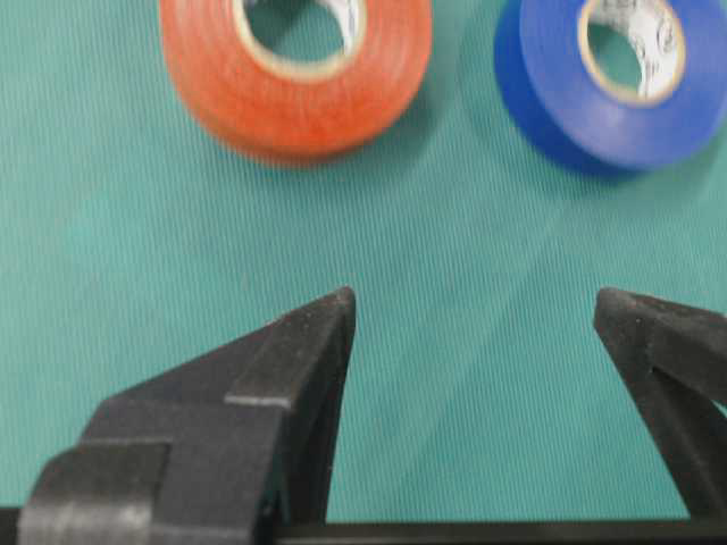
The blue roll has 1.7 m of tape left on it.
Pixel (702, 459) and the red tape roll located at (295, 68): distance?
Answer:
0.137 m
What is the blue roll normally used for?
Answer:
Wrapping or insulating wires
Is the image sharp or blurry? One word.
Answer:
Blurry
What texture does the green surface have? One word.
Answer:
Ribbed
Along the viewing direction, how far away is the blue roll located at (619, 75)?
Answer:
0.242 m
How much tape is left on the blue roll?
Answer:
The blue roll has 1.7 m of tape left.
